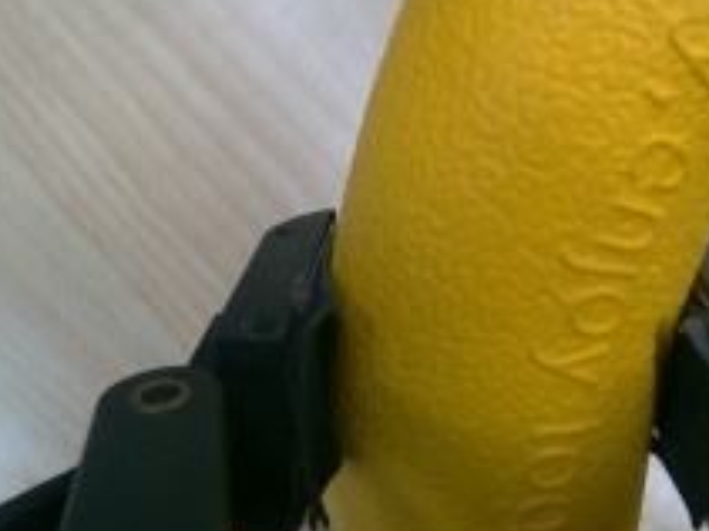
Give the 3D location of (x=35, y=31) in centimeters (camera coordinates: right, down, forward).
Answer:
(-9.7, -7.2, 22.9)

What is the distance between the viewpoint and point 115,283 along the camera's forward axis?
0.709ft

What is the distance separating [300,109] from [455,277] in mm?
161

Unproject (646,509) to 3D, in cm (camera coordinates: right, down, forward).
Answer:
(8.0, 6.7, 19.7)

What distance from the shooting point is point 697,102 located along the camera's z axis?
0.058 m

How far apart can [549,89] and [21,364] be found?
19.5cm

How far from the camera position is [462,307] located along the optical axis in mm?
68

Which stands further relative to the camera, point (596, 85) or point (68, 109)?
point (68, 109)

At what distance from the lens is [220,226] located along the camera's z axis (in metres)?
0.216

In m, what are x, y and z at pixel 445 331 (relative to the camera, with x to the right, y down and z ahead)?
(0.009, 0.006, 0.069)

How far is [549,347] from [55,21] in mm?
212

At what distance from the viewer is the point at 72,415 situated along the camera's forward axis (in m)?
0.212

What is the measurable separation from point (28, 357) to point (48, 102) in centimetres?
7.5

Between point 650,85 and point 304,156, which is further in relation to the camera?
point 304,156

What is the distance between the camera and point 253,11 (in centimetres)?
22.4

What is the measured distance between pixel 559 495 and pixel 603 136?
0.122 feet

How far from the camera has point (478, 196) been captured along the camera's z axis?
0.063 meters

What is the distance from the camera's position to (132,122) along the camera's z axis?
0.222m

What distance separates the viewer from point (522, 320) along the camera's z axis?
66mm

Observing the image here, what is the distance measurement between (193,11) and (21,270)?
3.61 inches

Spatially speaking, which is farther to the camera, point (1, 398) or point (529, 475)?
point (1, 398)
